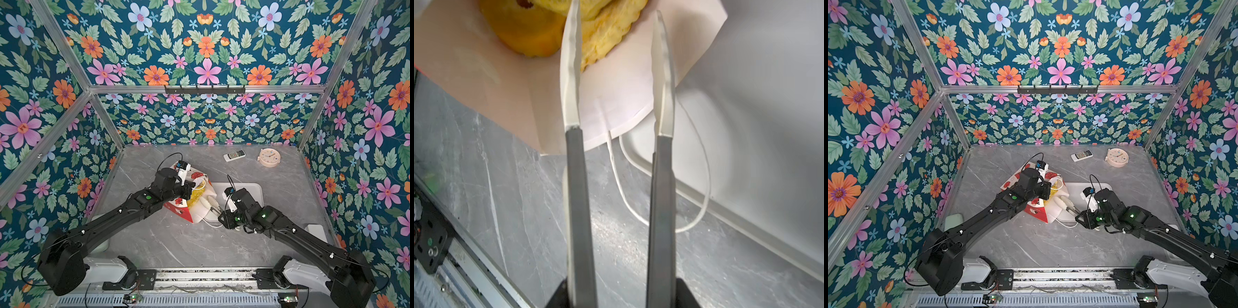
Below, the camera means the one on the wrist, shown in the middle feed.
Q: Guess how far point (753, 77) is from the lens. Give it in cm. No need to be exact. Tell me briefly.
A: Looks like 20 cm.
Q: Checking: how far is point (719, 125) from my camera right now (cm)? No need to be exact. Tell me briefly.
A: Its depth is about 21 cm.
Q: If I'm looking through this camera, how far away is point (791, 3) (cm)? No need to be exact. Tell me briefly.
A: Depth: 19 cm.
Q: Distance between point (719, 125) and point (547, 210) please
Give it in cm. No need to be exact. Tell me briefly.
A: approx 21 cm
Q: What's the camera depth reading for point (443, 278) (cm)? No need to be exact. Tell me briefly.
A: Somewhere near 34 cm.
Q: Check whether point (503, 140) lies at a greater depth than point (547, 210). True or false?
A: True
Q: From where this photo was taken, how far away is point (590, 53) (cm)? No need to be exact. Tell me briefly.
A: Close to 21 cm.
